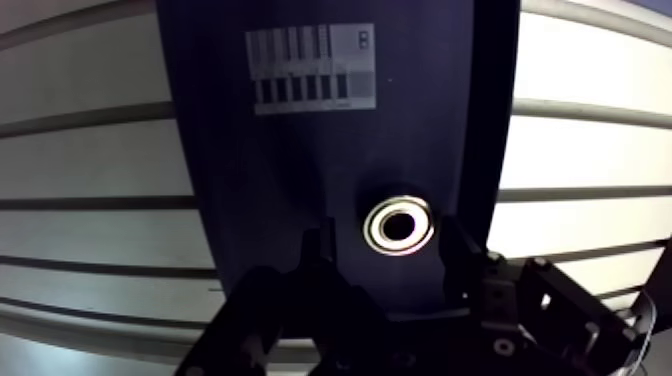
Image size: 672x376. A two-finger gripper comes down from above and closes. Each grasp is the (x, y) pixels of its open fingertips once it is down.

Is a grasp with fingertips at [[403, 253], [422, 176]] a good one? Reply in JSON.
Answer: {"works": true}

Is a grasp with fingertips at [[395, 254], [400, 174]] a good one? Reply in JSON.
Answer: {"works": true}

